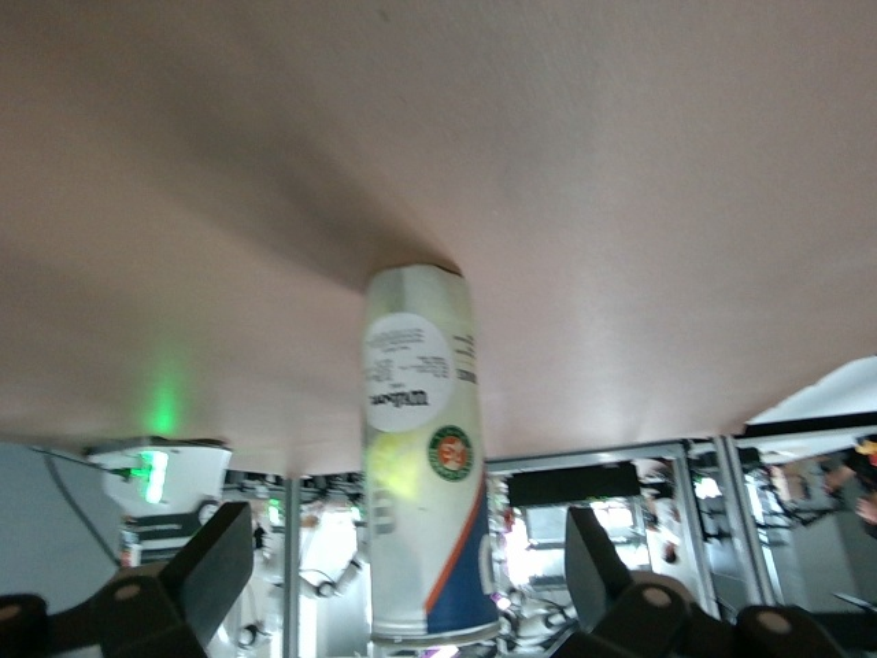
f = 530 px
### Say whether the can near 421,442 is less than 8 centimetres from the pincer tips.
no

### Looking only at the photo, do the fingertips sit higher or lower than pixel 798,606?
higher

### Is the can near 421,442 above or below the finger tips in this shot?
above

